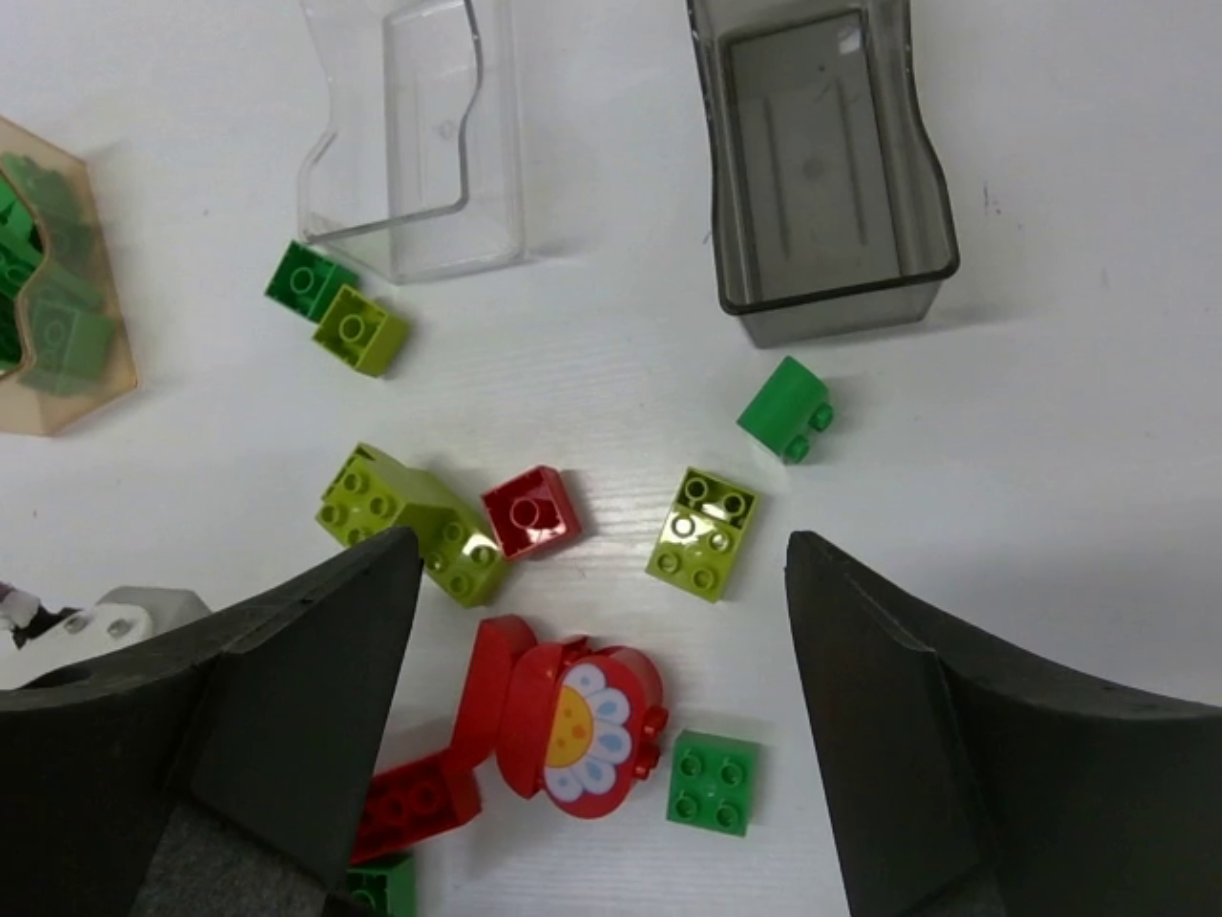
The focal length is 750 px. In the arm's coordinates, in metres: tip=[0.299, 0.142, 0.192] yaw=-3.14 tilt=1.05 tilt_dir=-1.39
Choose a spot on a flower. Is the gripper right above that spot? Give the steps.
Flower: pixel (587, 744)
Spot straight below the gripper: (735, 558)
Offset right in the picture ≈ -0.058 m
Offset up in the picture ≈ -0.072 m
Picture right, in the arm's axes = (cos(yaw), sin(yaw)) = (cos(-3.14), sin(-3.14)) = (-1.000, -0.002)
Picture up, in the arm's axes = (-sin(yaw), cos(yaw)) = (0.002, -1.000)
Move = offset right × picture right + offset up × picture up = -0.058 × (-1.000, -0.002) + (-0.072) × (0.002, -1.000) = (0.058, 0.072) m
Goal = tip + move = (0.299, 0.142) + (0.058, 0.072) = (0.357, 0.214) m
Length of the move = √(0.058² + 0.072²) = 0.092 m
Lined up (within 0.02 m)? 0.092 ≥ 0.02, so no
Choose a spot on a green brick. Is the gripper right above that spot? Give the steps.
Green brick: pixel (715, 768)
Spot straight below the gripper: (735, 558)
Offset right in the picture ≈ -0.010 m
Offset up in the picture ≈ -0.081 m
Picture right, in the arm's axes = (cos(yaw), sin(yaw)) = (cos(-3.14), sin(-3.14)) = (-1.000, -0.002)
Picture up, in the arm's axes = (-sin(yaw), cos(yaw)) = (0.002, -1.000)
Move = offset right × picture right + offset up × picture up = -0.010 × (-1.000, -0.002) + (-0.081) × (0.002, -1.000) = (0.010, 0.081) m
Goal = tip + move = (0.299, 0.142) + (0.010, 0.081) = (0.309, 0.223) m
Length of the move = √(0.010² + 0.081²) = 0.082 m
Lined up (within 0.02 m)? 0.082 ≥ 0.02, so no
